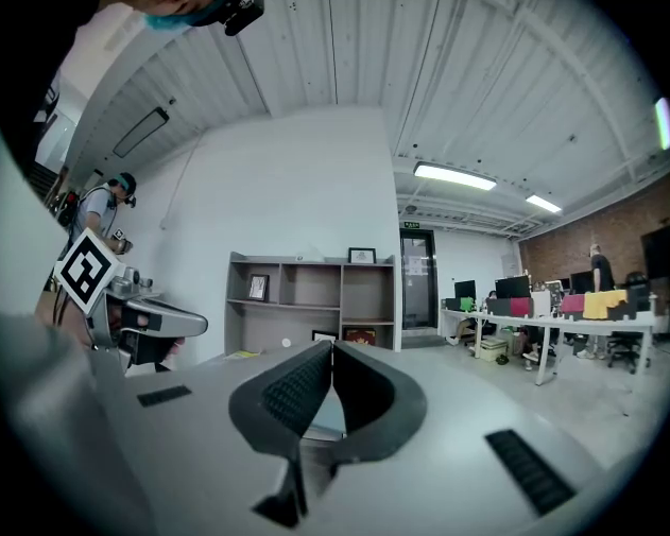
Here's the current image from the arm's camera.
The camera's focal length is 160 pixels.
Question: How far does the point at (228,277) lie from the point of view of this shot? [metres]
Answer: 0.785 metres

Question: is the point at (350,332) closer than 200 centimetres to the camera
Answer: yes

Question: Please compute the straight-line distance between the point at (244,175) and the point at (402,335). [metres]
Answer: 3.850 metres

